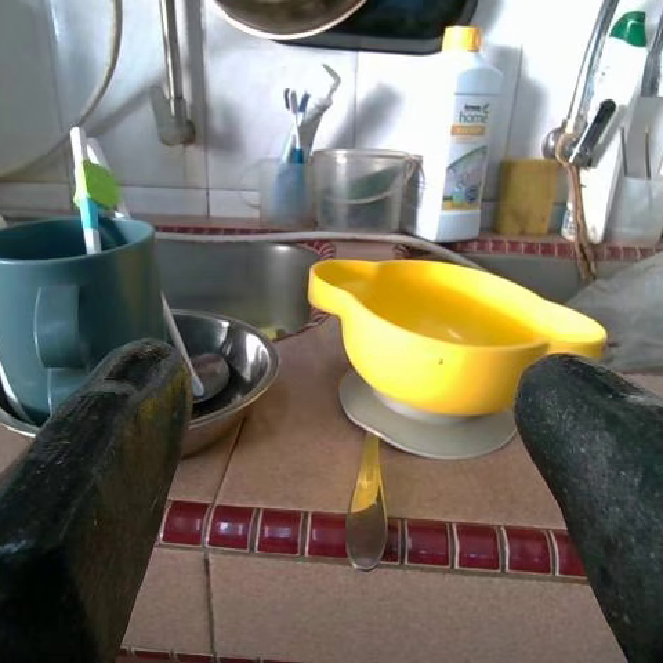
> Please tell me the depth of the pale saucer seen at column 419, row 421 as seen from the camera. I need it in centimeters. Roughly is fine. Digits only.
27
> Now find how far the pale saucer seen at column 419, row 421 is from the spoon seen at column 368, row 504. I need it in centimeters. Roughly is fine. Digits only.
6
